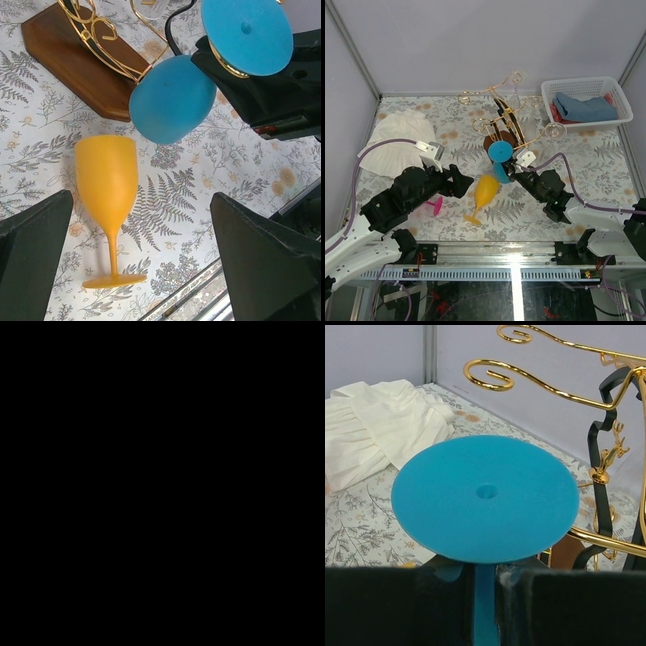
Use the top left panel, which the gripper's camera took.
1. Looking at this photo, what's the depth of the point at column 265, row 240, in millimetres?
approximately 84 mm
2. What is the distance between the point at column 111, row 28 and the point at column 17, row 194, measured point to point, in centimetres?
approximately 30.9 cm
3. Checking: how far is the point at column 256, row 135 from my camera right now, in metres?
approximately 0.546 m
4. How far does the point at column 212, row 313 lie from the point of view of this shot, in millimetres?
approximately 390 mm
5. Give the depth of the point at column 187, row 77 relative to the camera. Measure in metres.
approximately 0.251 m
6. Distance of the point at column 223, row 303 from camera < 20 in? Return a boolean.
true
